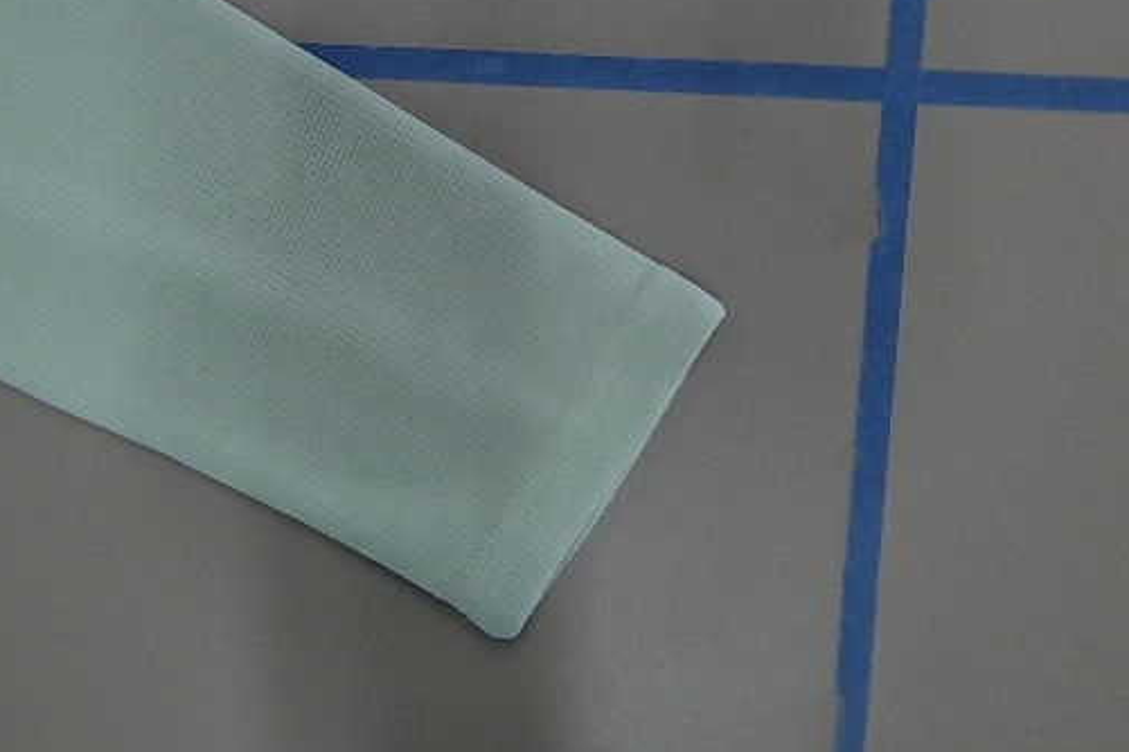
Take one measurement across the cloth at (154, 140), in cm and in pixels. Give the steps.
Actual size ≈ 14.0 cm
Opposite edges: (7, 381), (234, 10)
Size in the image = √((234 - 7)² + (381 - 10)²) = 435 px
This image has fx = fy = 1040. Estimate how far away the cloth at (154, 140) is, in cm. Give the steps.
Depth = focal length · actual size / size in the image = 1040 · 14.0 / 435 = 33.5 cm
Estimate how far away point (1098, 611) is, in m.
0.305
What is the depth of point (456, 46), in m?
0.318
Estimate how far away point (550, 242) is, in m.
0.316
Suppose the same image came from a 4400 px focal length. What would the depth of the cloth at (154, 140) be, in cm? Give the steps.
Depth = focal length · actual size / size in the image = 4400 · 14.0 / 435 = 141.6 cm
